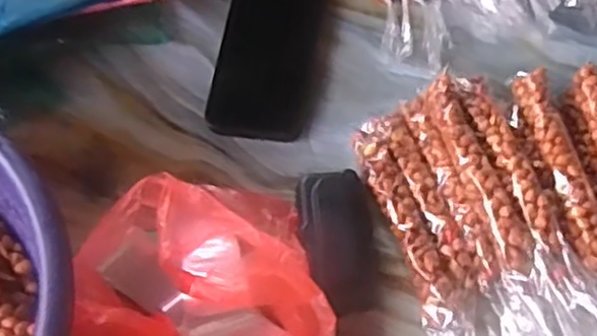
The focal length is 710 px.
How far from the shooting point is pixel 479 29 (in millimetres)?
612

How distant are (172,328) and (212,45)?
0.253 metres

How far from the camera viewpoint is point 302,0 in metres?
0.631

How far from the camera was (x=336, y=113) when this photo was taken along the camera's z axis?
58.6 cm

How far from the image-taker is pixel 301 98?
1.940 ft

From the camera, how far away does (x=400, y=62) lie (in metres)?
0.606

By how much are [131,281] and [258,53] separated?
0.225 meters

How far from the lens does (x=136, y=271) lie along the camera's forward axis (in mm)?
491

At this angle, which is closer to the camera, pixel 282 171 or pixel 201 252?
pixel 201 252

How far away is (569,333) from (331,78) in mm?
282

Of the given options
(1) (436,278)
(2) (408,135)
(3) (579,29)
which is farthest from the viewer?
(3) (579,29)

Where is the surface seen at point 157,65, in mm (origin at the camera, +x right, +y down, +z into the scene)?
(-116, -84, 608)

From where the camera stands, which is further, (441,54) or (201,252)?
(441,54)

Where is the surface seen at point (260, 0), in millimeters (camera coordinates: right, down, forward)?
(-31, -142, 626)

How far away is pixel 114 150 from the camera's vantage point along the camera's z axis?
56.5cm

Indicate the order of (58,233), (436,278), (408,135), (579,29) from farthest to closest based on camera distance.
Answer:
(579,29) > (408,135) > (436,278) > (58,233)

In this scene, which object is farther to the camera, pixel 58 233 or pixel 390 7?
pixel 390 7

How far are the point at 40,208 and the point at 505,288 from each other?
0.304 meters

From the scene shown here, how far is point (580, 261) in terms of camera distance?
18.92 inches

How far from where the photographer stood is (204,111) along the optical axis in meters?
0.578

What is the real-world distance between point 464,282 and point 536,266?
51mm

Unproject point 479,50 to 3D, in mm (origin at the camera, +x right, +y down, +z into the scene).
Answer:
(156, -100, 609)

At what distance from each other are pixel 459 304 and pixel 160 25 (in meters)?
0.343
